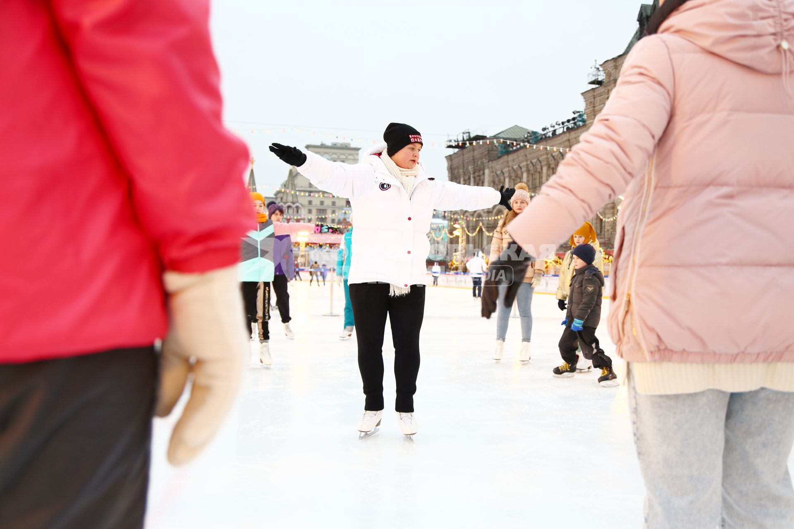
Does the person in white puffer jacket at (389, 251) fall at a range of less than 30 ft from the camera? (Y/N)

Y

The black trousers at (402, 340) vs the spot at (793, 143): is the first one nearer the camera? (Y/N)

N

I need to know which is nearer the camera, the spot at (133, 362) or the white knitted scarf at (409, 187).

the spot at (133, 362)

Find out if the spot at (113, 234) is farther than 9 ft from the camera
(Y/N)

N

